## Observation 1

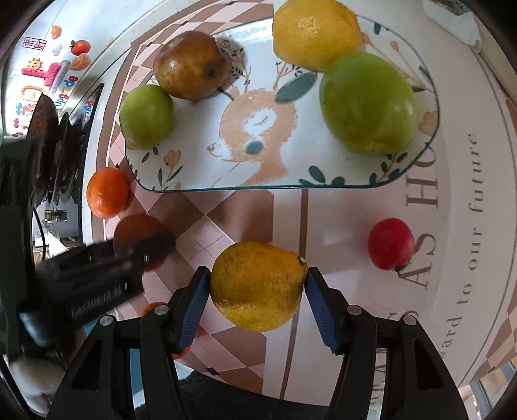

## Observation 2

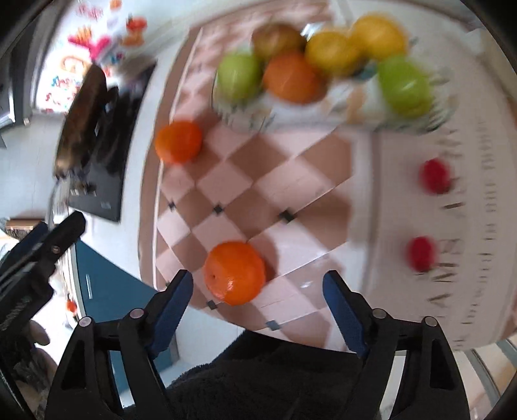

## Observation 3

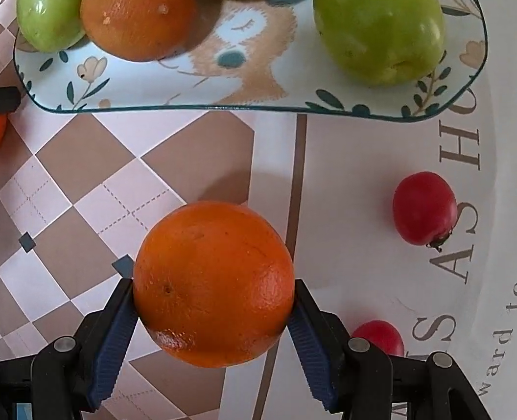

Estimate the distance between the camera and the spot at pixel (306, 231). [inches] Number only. 5.6
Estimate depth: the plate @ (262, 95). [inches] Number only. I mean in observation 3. 4.7
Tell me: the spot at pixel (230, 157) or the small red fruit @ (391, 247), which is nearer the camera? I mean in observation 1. small red fruit @ (391, 247)
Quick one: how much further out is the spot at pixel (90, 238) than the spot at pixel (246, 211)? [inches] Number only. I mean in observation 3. 2.0
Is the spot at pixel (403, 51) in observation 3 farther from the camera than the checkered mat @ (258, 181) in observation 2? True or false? False.
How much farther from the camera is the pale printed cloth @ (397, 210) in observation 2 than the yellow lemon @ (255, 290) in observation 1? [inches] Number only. 2.5
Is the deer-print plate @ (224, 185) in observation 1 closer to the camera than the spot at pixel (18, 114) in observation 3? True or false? True.
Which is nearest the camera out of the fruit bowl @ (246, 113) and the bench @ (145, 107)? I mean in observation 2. fruit bowl
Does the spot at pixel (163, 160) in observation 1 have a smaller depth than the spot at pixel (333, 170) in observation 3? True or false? False.
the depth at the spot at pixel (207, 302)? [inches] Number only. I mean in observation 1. 6.8
